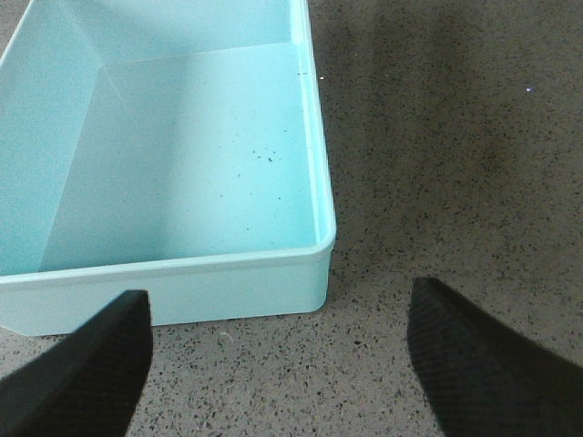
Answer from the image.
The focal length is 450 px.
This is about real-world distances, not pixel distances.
Going straight from point <323, 220> to point <31, 98> covers 274 mm.
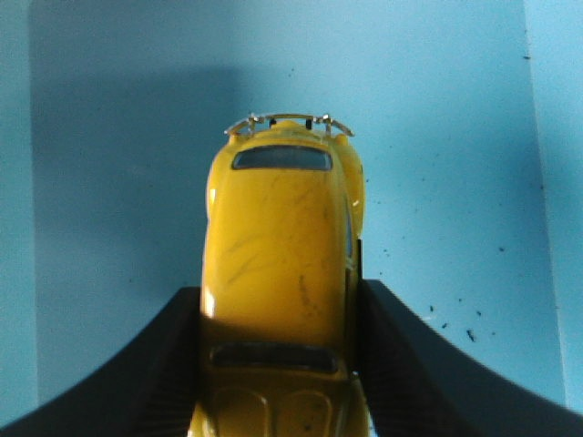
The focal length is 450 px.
Going straight from point <256, 274> to point <102, 127> covers 150 mm.
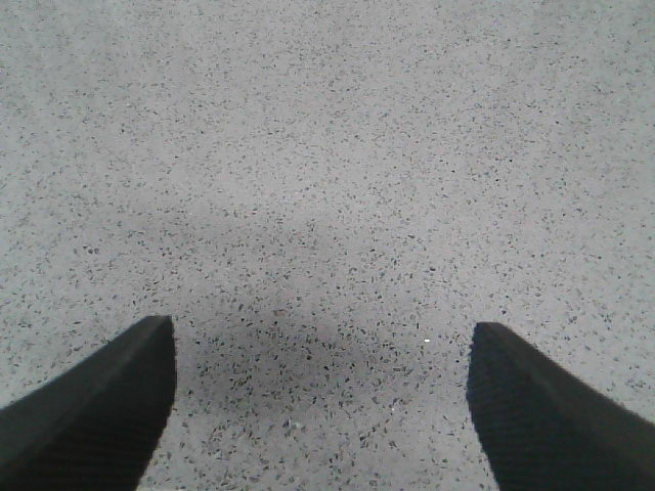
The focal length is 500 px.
Going straight from point <233, 256> to point <158, 462> covers 113 mm.
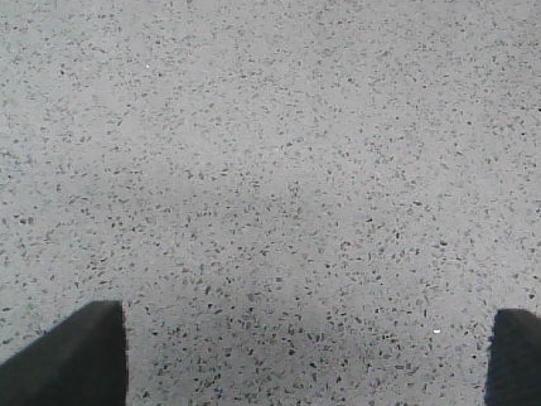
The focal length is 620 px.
Going straight from point <357, 150> to point <356, 30> covers 85 mm.
